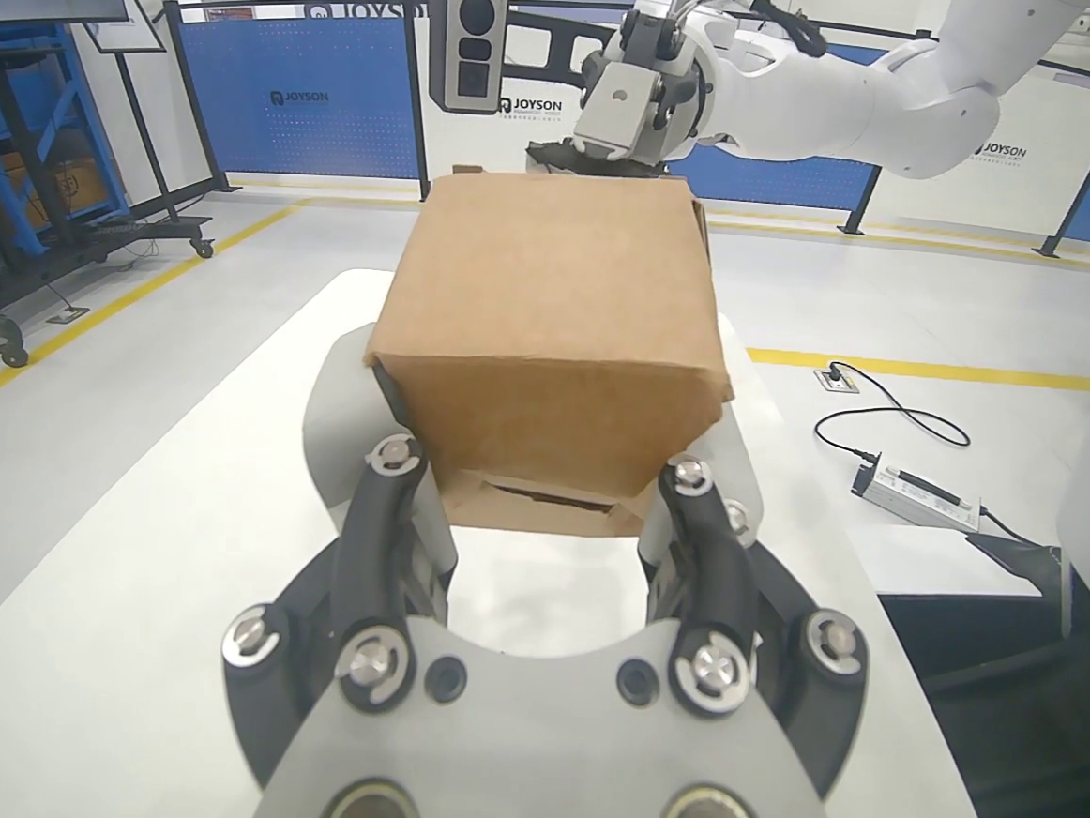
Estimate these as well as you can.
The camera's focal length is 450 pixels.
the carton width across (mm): 69
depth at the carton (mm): 92
